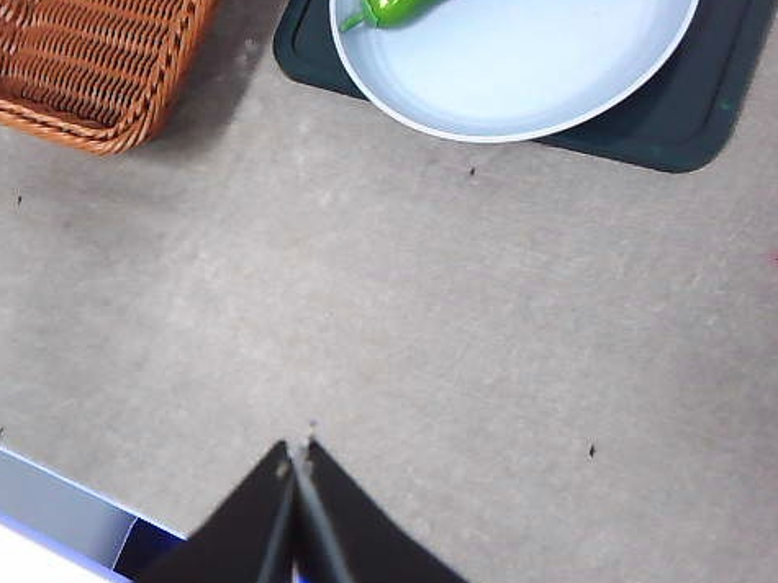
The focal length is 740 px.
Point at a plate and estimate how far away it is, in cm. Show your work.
Pixel: (547, 41)
Opposite edges: (333, 34), (683, 34)
Apparent size = 683 - 333 = 350 px
True size ≈ 18.5 cm
Depth = focal length × true size / apparent size = 740 × 18.5 / 350 = 39.1 cm
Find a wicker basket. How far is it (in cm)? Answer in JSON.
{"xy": [59, 33], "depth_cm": 51.3}
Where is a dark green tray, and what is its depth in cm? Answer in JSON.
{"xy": [673, 123], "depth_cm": 39.4}
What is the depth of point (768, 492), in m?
0.348
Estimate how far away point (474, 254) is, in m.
0.413
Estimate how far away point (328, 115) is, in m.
0.457
